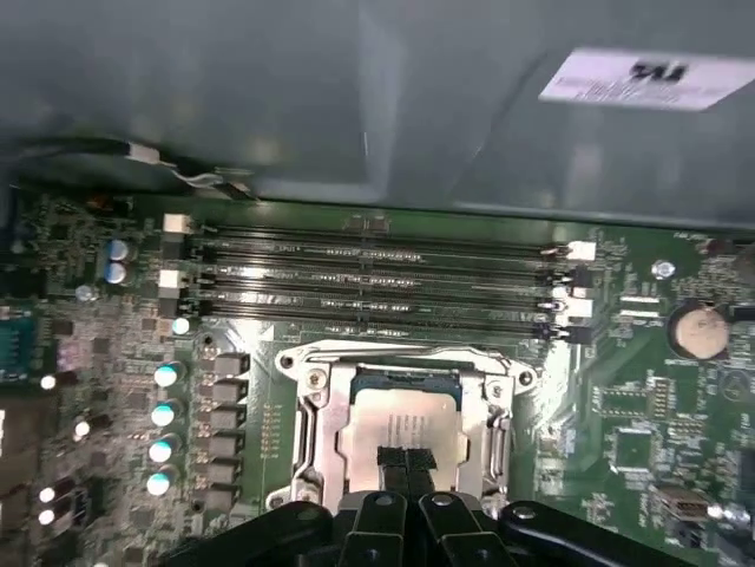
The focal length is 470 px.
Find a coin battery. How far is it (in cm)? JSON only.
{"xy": [700, 331], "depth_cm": 18.0}
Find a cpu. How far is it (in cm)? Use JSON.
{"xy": [399, 417], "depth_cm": 17.8}
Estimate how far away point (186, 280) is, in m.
0.17
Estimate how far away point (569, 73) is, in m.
0.07
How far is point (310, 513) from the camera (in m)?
0.11
